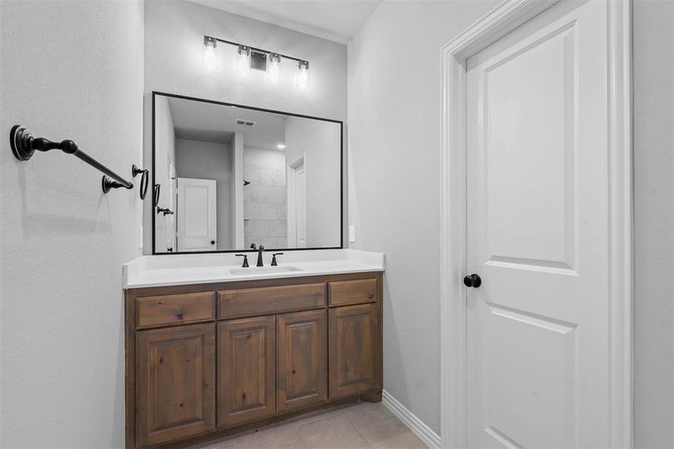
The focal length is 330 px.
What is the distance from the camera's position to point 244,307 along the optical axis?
6.01ft

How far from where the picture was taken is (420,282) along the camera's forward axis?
1.88m

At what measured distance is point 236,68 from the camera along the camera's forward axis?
7.68ft

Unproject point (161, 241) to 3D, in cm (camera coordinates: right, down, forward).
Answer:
(-111, 11, 211)

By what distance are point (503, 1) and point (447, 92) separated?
0.41 meters

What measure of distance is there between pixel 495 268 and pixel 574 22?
0.97 metres

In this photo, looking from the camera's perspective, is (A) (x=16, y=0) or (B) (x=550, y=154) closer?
(A) (x=16, y=0)

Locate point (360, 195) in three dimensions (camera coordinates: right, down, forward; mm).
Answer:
(173, -215, 2490)

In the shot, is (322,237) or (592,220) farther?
(322,237)

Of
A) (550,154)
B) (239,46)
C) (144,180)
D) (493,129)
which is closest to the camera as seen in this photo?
(550,154)

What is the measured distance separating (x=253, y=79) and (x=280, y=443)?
2317 millimetres

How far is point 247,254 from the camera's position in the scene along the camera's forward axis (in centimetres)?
236

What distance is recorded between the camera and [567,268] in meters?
1.22

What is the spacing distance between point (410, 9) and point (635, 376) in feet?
6.57

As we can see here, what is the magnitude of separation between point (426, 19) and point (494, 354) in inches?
68.2

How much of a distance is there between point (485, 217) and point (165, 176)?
75.0 inches

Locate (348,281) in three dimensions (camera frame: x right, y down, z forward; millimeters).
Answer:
(72, 367, 2137)

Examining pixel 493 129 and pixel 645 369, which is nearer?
pixel 645 369

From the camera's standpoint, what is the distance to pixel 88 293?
3.20 ft

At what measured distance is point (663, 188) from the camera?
0.93 metres

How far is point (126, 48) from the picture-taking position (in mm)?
1506

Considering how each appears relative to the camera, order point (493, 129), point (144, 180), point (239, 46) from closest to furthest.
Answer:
1. point (493, 129)
2. point (144, 180)
3. point (239, 46)

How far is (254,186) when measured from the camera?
2.44m
